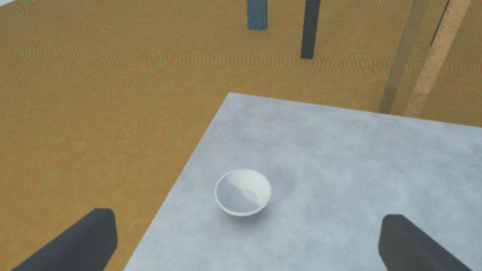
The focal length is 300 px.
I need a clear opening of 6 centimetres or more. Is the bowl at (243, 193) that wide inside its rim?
yep

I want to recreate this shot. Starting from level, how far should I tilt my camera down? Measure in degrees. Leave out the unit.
42

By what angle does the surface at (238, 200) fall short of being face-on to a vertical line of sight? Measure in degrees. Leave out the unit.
0

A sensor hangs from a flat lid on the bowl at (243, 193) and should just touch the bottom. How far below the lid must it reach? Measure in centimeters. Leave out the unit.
3

